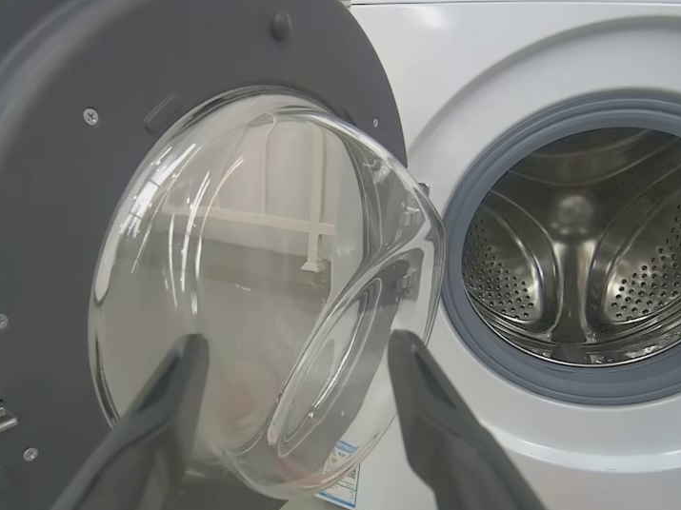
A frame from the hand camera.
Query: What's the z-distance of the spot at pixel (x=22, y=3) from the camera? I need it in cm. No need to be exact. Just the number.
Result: 21
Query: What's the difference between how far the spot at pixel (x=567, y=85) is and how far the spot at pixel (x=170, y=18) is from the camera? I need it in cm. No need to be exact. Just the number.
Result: 26
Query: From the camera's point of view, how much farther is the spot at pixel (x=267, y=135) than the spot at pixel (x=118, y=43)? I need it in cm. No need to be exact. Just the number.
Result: 9
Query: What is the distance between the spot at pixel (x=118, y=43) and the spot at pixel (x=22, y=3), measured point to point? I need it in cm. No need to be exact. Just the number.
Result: 4
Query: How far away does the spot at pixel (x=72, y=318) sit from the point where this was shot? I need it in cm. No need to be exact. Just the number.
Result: 23
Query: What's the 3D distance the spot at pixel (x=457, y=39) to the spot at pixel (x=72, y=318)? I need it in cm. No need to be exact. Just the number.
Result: 47
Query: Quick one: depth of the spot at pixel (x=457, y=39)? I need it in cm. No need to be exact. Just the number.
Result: 52
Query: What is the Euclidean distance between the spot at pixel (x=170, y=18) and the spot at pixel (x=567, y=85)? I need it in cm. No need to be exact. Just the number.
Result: 41
